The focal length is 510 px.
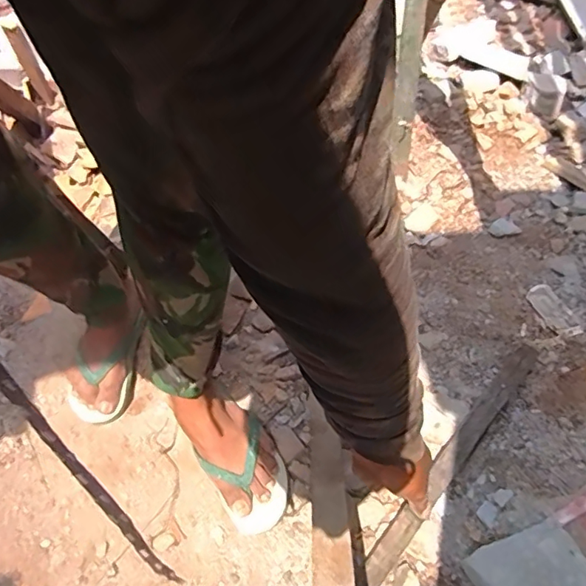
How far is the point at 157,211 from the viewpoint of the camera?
53.6cm

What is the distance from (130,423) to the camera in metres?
0.870

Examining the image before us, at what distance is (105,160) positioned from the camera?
1.713 feet

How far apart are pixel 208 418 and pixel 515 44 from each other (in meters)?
1.449

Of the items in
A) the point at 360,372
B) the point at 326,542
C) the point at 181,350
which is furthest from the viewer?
the point at 181,350

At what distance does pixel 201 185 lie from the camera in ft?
0.851

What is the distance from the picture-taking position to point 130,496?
795 mm

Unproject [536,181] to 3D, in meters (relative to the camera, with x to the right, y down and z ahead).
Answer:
(0.564, -0.255, 1.193)

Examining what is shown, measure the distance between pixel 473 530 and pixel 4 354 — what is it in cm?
89.9

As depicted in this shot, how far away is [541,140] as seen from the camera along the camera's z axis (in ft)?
4.239

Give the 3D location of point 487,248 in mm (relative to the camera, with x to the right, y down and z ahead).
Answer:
(410, -91, 1078)

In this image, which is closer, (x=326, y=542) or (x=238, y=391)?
(x=326, y=542)

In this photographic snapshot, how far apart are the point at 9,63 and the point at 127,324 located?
831mm

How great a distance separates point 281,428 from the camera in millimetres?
835

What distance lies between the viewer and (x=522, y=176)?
121.2 cm

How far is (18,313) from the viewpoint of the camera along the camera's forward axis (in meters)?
1.069

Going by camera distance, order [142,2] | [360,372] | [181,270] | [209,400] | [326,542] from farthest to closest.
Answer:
[209,400], [181,270], [326,542], [360,372], [142,2]

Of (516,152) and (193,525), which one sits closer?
(193,525)

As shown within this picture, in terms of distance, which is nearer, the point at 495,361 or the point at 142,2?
the point at 142,2

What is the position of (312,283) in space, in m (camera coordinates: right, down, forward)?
(0.012, -0.005, 0.296)

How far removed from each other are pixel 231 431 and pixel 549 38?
5.176ft

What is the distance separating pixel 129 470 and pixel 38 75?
1.082m

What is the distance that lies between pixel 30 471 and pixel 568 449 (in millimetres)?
866
